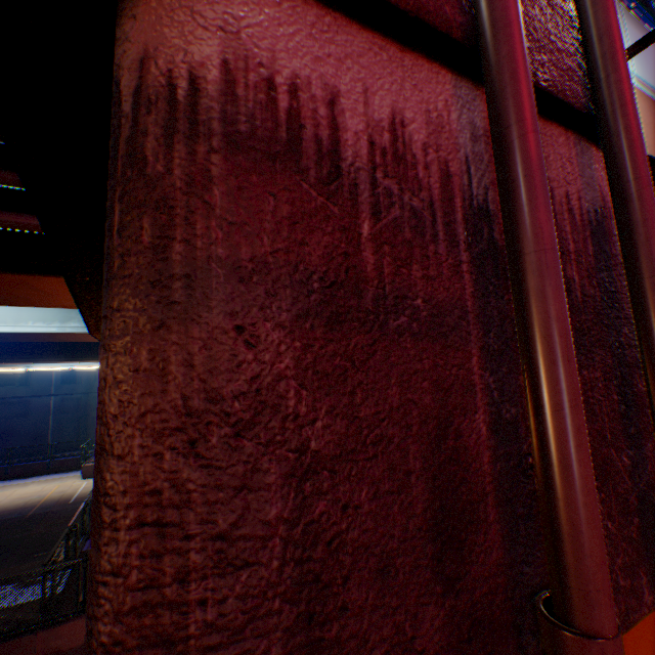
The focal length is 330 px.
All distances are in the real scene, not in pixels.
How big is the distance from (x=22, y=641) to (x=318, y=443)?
36.4 ft

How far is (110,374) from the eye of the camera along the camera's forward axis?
982 millimetres

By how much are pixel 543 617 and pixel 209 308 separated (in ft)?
5.42

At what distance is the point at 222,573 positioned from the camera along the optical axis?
900mm

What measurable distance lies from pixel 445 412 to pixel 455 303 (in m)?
0.47

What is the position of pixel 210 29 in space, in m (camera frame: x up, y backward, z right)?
(1.04, -1.14, -0.41)

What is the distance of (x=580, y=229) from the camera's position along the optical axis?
6.61 feet

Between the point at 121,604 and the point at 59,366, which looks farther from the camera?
the point at 59,366

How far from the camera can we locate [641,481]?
74.4 inches

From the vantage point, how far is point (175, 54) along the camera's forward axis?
1104 mm

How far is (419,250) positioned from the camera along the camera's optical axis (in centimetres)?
138

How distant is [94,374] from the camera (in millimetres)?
36969

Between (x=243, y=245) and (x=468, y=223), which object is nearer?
(x=243, y=245)

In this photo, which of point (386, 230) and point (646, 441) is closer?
point (386, 230)

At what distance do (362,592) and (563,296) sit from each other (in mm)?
1305

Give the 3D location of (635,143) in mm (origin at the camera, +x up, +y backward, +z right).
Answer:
(1078, -1921, 1804)

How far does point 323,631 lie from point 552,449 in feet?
3.29

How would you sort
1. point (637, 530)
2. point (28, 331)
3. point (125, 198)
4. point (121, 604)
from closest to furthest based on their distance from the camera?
point (121, 604), point (125, 198), point (637, 530), point (28, 331)

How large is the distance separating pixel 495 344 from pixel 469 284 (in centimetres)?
31

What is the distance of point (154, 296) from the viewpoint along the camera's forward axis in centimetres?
99

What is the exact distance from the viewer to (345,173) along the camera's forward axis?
4.16ft

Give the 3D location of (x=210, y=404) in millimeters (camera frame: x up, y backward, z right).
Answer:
(-226, -958, -343)

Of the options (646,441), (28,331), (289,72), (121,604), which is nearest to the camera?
(121,604)
